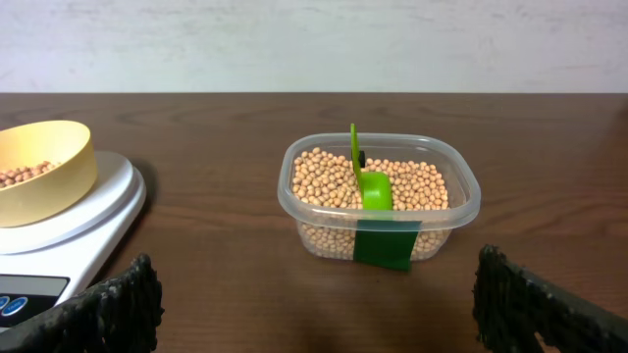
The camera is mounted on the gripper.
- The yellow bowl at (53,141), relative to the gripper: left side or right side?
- left
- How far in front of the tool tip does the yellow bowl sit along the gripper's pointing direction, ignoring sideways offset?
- 23.3 centimetres
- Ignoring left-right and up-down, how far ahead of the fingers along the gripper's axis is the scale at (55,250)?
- 14.1 centimetres
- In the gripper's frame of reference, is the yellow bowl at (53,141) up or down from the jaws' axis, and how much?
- down 3.2 centimetres
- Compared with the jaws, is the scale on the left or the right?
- left
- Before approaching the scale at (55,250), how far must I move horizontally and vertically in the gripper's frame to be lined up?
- left 21.6 centimetres, down 9.7 centimetres
